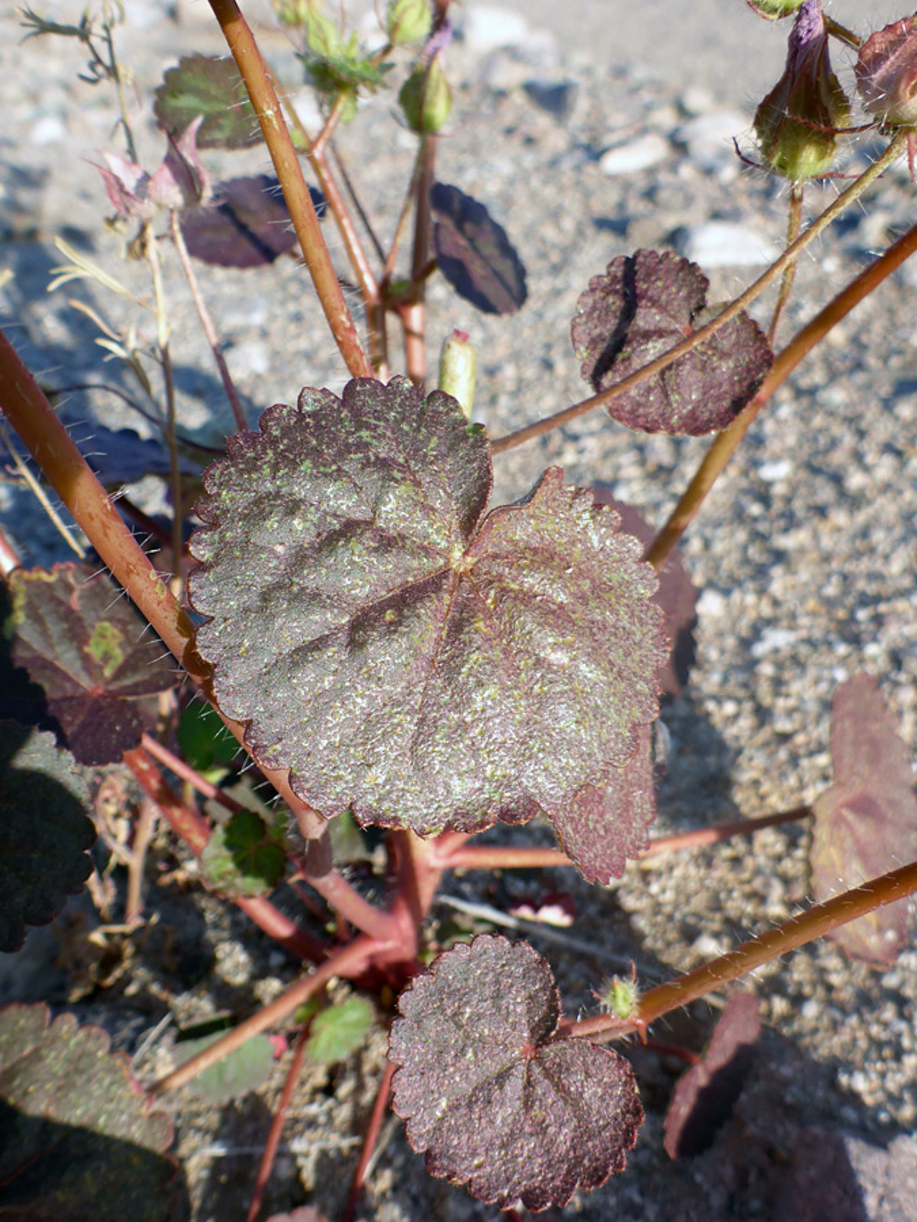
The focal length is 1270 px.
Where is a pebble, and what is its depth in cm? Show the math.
Position in the image: (724, 246)
Edges: (674, 239), (779, 251)
Size in pixels = sqrt((779 - 674)**2 + (251 - 239)**2) = 106 px
Actual size ~ 1.7 cm
Distance = focal length * actual size / size in pixels = 1270 * 1.7 / 106 = 20.4 cm
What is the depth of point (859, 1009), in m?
0.11
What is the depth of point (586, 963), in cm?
12.3
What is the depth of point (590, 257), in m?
0.21
